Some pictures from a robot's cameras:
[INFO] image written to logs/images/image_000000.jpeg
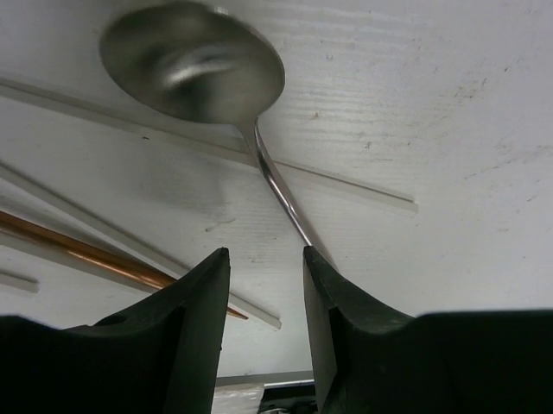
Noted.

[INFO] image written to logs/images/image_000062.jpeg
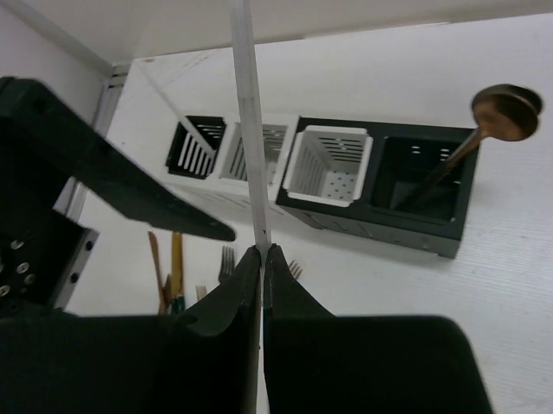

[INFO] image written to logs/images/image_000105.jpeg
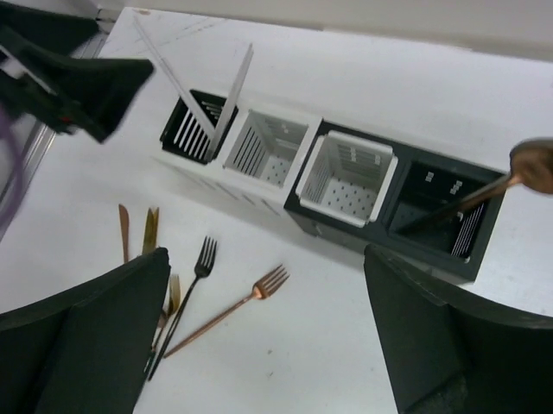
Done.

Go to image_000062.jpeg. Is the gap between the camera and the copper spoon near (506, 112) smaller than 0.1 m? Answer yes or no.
no
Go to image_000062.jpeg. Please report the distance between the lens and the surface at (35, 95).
0.143 m
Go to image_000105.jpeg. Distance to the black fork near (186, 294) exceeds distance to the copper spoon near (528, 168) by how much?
0.220 m
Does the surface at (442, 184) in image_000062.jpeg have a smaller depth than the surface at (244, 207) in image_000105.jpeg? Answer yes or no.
yes
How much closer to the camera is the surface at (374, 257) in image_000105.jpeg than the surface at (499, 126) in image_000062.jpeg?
0.136 m
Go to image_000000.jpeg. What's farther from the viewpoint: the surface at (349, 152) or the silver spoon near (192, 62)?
the surface at (349, 152)
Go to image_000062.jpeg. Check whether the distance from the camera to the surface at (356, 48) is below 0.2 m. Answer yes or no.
no
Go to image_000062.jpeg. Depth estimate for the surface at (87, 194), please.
0.725 m
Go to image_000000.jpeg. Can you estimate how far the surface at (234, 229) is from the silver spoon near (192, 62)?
0.082 m
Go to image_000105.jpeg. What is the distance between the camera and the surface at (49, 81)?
0.232 m
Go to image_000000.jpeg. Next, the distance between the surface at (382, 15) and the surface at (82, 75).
0.095 m
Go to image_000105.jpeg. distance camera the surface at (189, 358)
0.467 m
